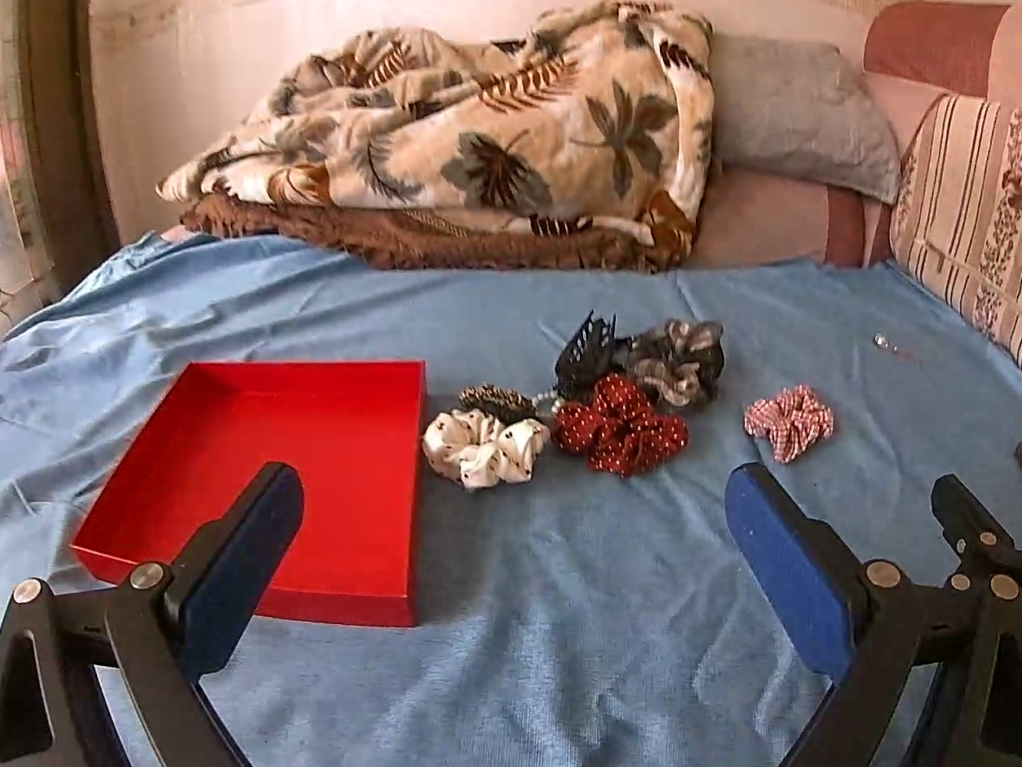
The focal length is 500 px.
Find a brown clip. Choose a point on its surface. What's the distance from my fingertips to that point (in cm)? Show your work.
Where the fingertips would meet: at (514, 450), depth ≈ 13.1 cm
Brown clip: at (496, 402), depth ≈ 38.3 cm
Ahead = object depth - fingertip depth = 38.3 - 13.1 = 25.2 cm
Right of the fingertips ≈ -1.5 cm
Down from the fingertips ≈ 2.9 cm
Distance = √(ahead² + right² + down²) = √(25.2² + (-1.5)² + 2.9²) = 25.4 cm
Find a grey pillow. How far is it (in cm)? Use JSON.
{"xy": [798, 117], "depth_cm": 63.2}
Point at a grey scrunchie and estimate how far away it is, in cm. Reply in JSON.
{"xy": [679, 361], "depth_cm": 42.7}
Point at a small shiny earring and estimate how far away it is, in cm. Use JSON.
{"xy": [878, 339], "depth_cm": 49.7}
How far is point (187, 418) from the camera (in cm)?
38.2
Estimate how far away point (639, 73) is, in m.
0.641
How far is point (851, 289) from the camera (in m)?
0.626
